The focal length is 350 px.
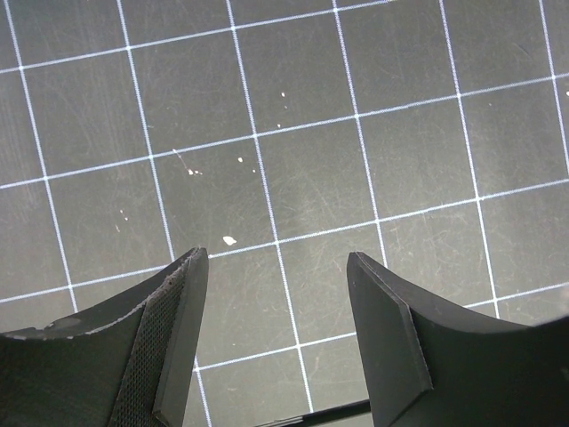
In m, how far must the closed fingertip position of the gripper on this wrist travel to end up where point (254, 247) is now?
0.20

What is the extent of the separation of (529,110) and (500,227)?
125mm

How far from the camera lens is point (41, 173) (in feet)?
1.10

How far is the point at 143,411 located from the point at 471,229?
0.36m

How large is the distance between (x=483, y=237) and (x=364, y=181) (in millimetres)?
140

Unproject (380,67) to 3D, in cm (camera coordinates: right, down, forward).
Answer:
(9.7, -15.0, 35.1)

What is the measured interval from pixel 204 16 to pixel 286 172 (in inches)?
6.82

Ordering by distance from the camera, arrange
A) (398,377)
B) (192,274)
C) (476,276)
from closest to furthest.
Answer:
(398,377) → (192,274) → (476,276)

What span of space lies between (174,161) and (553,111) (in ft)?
1.29

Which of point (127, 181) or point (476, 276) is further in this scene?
point (476, 276)

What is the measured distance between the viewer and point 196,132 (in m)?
0.34

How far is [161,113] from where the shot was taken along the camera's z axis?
341 mm

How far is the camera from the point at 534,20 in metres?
0.36

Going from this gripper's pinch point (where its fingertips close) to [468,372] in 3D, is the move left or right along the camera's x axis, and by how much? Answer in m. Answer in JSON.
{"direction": "right", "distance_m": 0.033}

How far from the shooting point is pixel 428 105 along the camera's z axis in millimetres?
355

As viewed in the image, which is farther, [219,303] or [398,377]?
[219,303]

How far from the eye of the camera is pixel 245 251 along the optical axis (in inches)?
13.77

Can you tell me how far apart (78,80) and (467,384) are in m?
0.40

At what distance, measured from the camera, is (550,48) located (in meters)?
0.36

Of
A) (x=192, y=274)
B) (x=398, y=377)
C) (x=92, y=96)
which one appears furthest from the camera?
(x=92, y=96)

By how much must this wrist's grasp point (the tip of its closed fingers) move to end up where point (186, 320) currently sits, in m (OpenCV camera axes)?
(-0.030, 0.017, -0.033)

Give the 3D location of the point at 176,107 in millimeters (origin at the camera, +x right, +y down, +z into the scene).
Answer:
(-107, -106, 342)

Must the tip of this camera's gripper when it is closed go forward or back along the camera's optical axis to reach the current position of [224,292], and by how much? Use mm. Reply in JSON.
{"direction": "forward", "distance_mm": 201}

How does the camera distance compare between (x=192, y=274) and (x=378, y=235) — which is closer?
(x=192, y=274)

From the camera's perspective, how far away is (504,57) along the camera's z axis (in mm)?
358

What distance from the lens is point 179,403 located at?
0.353ft

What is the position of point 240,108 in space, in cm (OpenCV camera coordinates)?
(-4.4, -10.5, 34.5)
